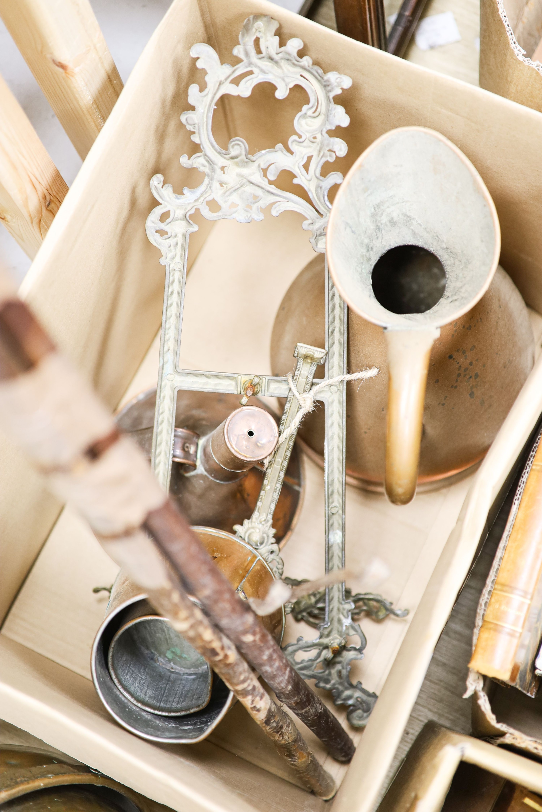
**ok so the point at (82, 482) and the point at (505, 377), which one is further away from the camera in this shot**
the point at (505, 377)

**In the actual world, the knotted twine bow at (310, 399) is how far from the point at (356, 187)? Use mm.**
107 mm

**Compute the depth of the knotted twine bow in camera coordinates. Use mm.**
456 mm

**The point at (537, 172) is how far from the camera? Use mm.**
469 mm

**Quick sanity check: the point at (356, 187) more than 800 mm out from the camera?**
no

